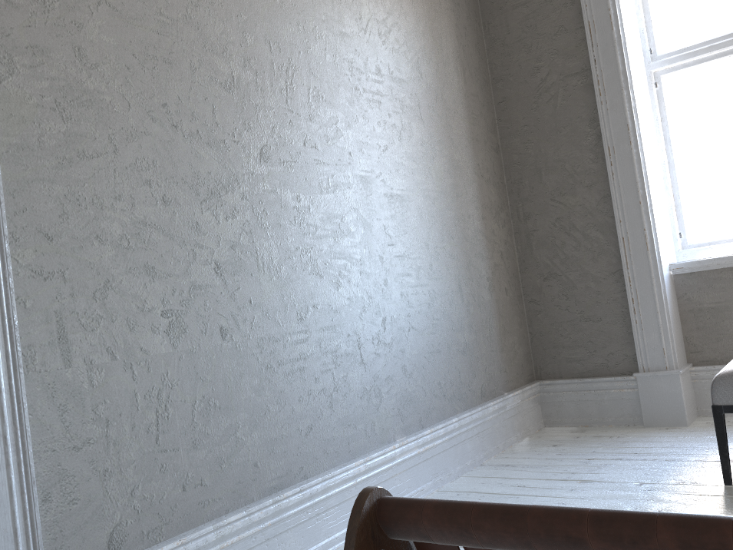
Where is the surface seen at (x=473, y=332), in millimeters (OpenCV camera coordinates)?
(587, 318, 3722)

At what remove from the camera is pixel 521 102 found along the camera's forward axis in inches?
167

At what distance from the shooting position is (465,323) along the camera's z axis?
367 centimetres

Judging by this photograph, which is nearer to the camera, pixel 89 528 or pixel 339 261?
pixel 89 528

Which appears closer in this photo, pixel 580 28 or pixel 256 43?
pixel 256 43

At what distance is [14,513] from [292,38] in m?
2.03

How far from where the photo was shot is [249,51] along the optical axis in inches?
104

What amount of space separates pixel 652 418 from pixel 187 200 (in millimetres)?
2880

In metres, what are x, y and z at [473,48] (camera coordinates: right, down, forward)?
(0.67, -1.42, 4.24)

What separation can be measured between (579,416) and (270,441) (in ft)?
7.69

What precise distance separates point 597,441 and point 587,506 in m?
1.08

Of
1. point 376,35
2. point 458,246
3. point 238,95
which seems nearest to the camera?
point 238,95

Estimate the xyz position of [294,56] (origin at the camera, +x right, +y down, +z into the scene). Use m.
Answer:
(-0.30, -0.91, 2.84)

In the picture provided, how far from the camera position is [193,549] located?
2.07 m

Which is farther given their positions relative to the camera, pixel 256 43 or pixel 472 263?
pixel 472 263

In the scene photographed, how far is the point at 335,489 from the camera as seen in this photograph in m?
2.62

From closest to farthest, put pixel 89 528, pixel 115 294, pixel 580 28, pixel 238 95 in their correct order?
pixel 89 528 → pixel 115 294 → pixel 238 95 → pixel 580 28

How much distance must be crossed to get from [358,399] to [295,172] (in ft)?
3.20

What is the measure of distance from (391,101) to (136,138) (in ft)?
5.08

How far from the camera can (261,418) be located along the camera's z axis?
95.2 inches

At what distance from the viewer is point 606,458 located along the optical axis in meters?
3.28

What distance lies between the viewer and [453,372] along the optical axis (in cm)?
350

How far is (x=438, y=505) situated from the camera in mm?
622
